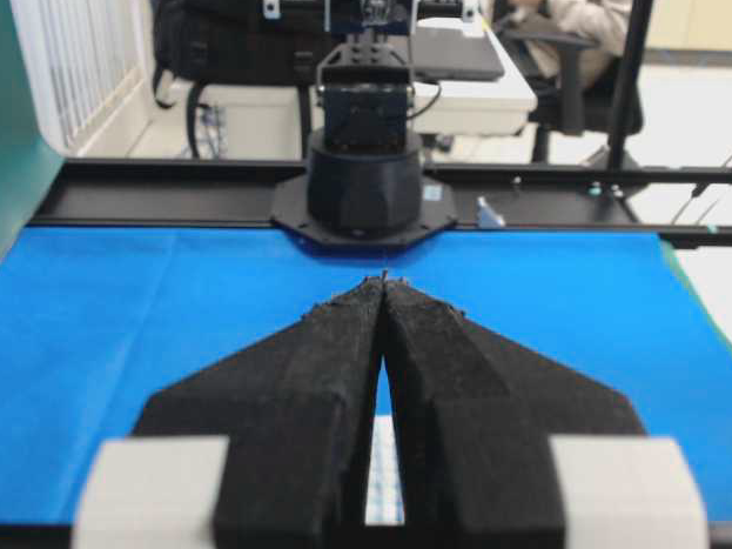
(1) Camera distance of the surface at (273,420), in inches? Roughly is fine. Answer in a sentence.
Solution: Measured from the camera, the surface at (273,420) is 3 in away.
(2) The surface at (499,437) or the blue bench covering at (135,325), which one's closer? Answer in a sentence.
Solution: Of the blue bench covering at (135,325) and the surface at (499,437), the lower depth value goes to the surface at (499,437).
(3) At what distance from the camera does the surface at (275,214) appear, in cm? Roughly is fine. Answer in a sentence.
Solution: The surface at (275,214) sits 83 cm from the camera.
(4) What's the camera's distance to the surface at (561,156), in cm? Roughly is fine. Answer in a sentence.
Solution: The camera is separated from the surface at (561,156) by 235 cm.
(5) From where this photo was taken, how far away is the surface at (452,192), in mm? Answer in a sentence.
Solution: The surface at (452,192) is at a depth of 938 mm.
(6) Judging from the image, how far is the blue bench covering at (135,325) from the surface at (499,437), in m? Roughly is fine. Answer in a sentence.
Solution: The real-world distance between the blue bench covering at (135,325) and the surface at (499,437) is approximately 0.63 m.
